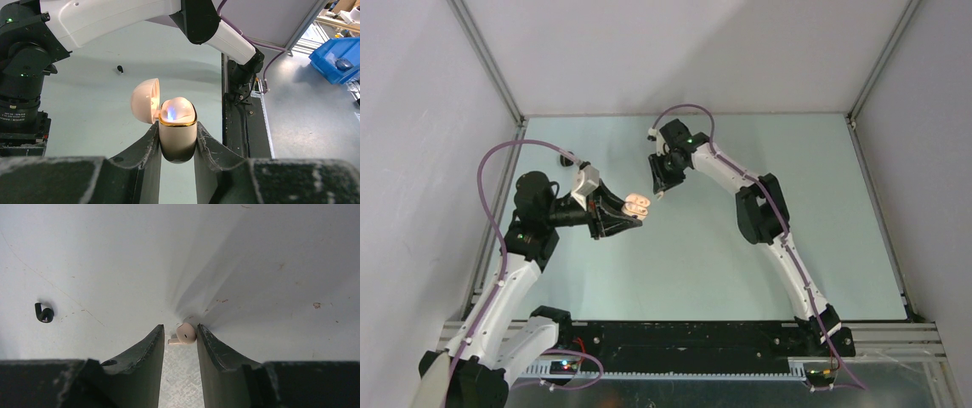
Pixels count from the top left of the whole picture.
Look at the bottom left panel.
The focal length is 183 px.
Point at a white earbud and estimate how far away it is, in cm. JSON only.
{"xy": [186, 333], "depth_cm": 14.9}
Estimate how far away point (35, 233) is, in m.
0.18
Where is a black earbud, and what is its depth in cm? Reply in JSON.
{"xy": [44, 314], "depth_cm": 21.9}
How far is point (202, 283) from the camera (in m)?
0.14
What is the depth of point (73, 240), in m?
0.17
